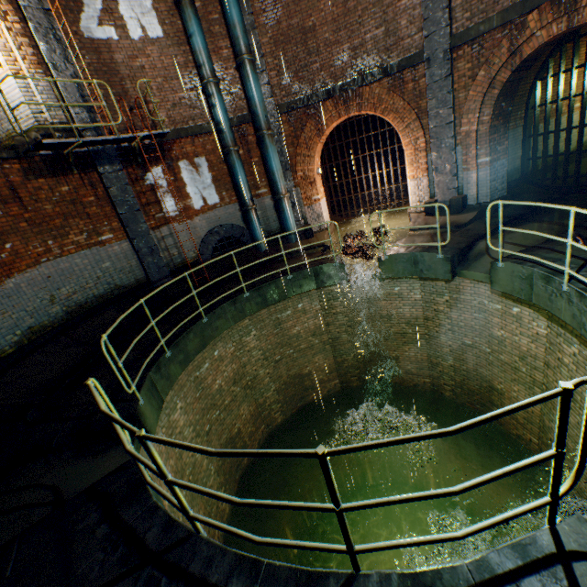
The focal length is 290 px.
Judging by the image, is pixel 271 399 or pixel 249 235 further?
pixel 249 235

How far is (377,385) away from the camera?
1078cm

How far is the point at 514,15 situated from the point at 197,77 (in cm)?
877

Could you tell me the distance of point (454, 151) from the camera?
29.5 feet

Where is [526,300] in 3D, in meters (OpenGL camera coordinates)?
(4.57, -0.13, -5.74)

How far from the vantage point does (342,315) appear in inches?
385

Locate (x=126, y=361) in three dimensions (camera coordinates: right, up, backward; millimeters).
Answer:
(-3538, -1444, -6203)

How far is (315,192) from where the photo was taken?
11367mm

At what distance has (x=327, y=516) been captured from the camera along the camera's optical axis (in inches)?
479

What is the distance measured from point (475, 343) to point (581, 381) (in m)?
7.06

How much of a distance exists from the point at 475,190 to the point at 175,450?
10.8 meters

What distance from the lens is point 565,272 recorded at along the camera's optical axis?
4.65 metres

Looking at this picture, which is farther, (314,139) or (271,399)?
(314,139)

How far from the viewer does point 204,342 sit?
24.1ft

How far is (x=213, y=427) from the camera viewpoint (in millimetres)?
7852

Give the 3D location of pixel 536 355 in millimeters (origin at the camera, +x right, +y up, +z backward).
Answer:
(5227, -1334, -6324)

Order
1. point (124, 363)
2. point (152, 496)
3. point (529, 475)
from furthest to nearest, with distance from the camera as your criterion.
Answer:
point (529, 475) > point (124, 363) > point (152, 496)

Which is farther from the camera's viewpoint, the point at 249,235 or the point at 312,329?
the point at 249,235

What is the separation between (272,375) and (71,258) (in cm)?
670

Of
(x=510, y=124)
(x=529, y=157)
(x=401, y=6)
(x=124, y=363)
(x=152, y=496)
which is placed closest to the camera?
(x=152, y=496)

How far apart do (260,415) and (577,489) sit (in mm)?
7760

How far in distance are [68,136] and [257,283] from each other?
6.29 metres

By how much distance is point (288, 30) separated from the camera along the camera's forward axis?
945cm
